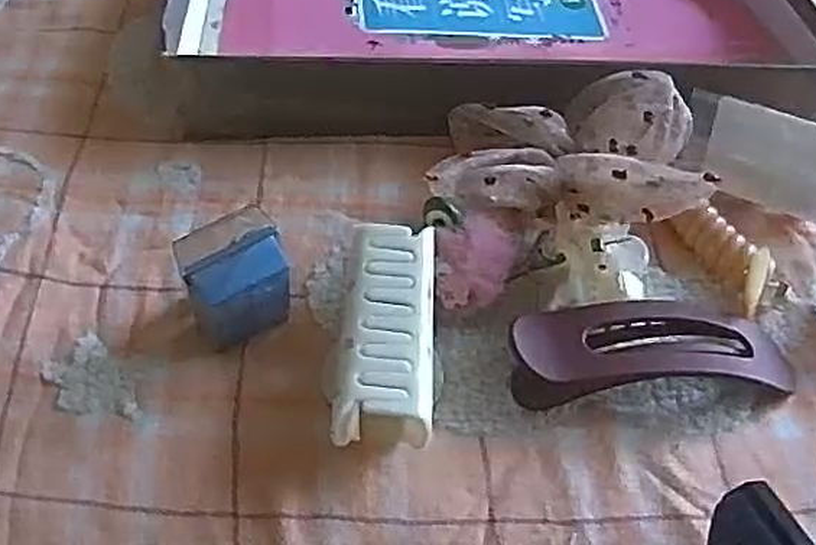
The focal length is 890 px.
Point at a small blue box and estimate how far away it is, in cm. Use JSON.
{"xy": [231, 266], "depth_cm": 26.6}
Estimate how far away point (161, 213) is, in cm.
33.0
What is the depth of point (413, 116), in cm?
35.2
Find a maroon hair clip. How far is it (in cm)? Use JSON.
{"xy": [600, 344], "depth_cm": 27.8}
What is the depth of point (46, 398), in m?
0.277
